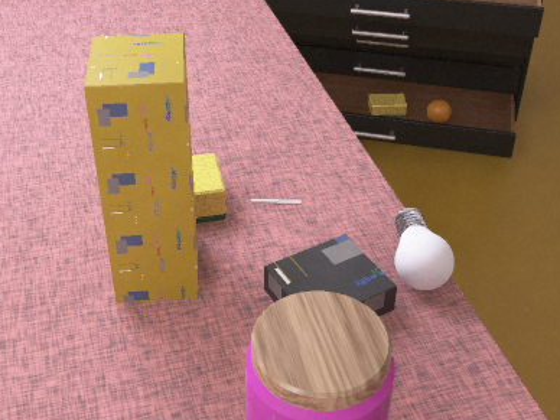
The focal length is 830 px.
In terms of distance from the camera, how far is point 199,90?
95.4cm

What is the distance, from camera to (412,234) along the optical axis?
27.63 inches

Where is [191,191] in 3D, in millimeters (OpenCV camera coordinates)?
(-67, -14, 624)

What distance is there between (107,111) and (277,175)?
0.285 meters

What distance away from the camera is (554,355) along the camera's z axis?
166.4 centimetres

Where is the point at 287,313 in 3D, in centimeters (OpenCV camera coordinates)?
(0.5, 6.1, 49.2)

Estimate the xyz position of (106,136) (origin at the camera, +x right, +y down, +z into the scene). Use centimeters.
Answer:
(-12.3, -5.2, 58.5)

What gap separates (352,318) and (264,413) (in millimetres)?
74

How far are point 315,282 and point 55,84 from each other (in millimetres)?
457

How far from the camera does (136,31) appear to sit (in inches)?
41.95

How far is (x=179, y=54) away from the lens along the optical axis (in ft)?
1.950

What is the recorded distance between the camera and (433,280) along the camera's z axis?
0.683 meters

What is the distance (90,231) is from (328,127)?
28.5cm

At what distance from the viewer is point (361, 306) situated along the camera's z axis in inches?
19.60

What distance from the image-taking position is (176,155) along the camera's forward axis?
0.602 metres

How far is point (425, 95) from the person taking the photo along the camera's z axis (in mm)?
2347
